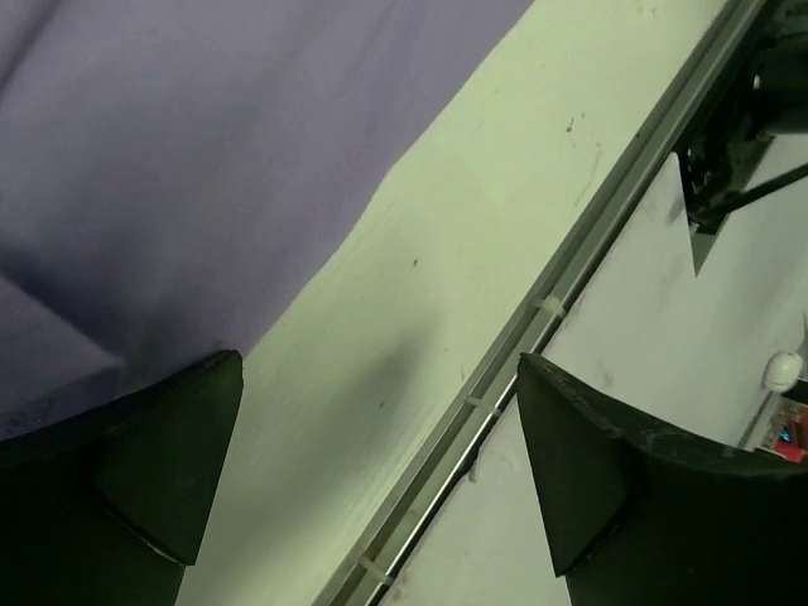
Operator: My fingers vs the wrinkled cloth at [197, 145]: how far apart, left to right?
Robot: Just about 5.0 cm to the left.
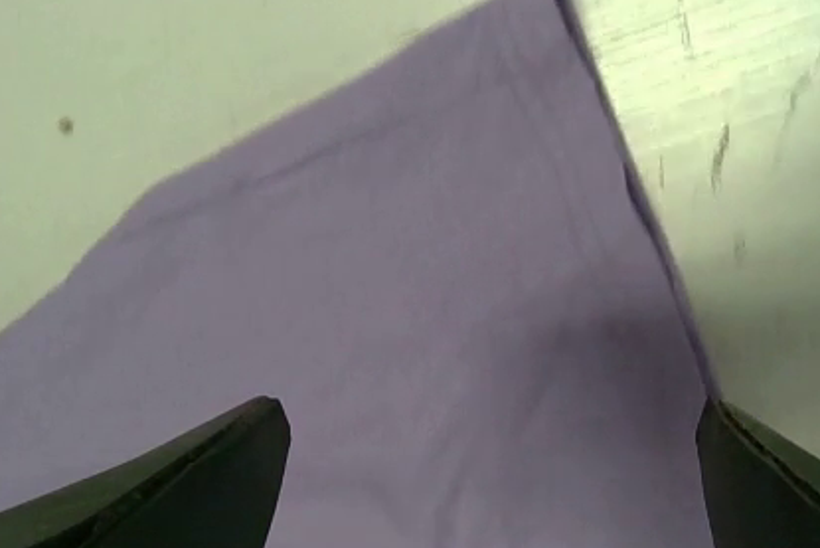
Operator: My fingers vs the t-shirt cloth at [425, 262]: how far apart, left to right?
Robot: Just about 2.5 cm to the left.
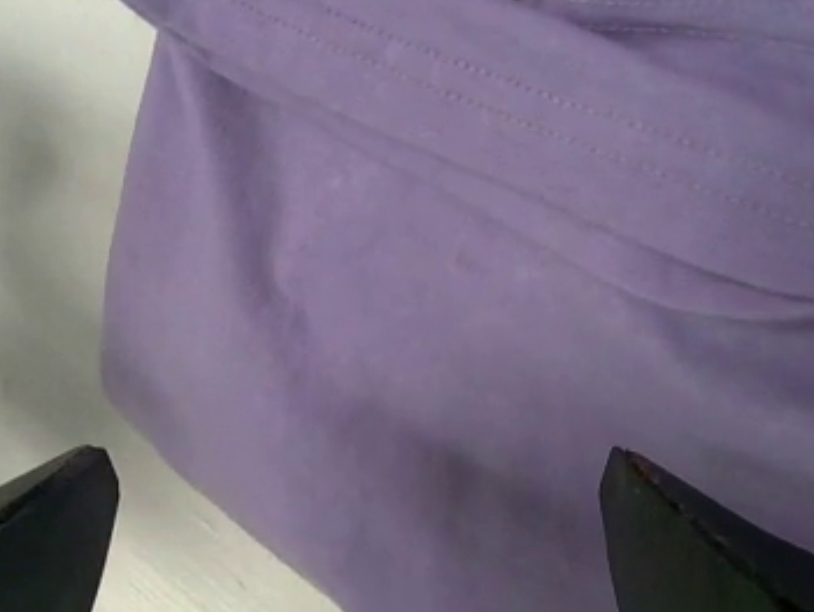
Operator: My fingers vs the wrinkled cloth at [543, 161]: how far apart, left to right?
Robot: Just about 3.5 cm to the right.
